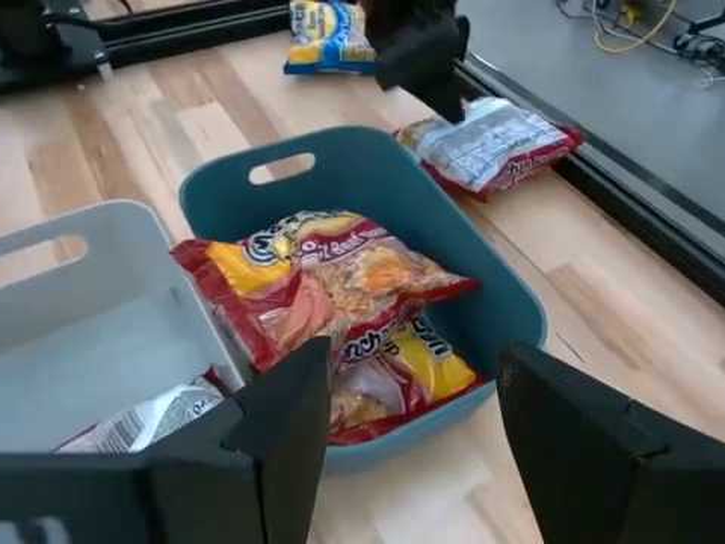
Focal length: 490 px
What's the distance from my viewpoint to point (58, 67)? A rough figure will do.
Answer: 51 cm.
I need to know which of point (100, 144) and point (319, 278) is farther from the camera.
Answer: Point (100, 144).
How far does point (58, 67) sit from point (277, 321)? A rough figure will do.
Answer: 45 cm.
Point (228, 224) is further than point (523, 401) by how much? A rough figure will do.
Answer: 26 cm.
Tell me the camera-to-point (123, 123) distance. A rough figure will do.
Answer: 49 cm.
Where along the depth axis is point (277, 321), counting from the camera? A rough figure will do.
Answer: 23 cm.
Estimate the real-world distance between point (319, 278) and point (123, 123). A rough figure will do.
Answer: 37 cm.
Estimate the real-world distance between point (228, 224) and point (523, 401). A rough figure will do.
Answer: 29 cm.
